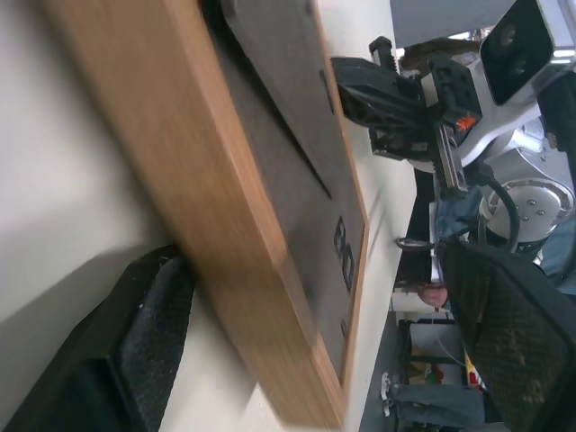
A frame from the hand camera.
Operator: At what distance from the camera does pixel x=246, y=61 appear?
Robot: Maybe 7.8cm.
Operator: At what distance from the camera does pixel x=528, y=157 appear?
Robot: Maybe 26.1cm.
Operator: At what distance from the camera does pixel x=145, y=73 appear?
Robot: Maybe 6.3cm.
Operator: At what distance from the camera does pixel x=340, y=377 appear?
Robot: Maybe 11.6cm.
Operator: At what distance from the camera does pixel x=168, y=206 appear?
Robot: Maybe 7.8cm.
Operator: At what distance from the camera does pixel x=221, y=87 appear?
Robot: Maybe 6.8cm.
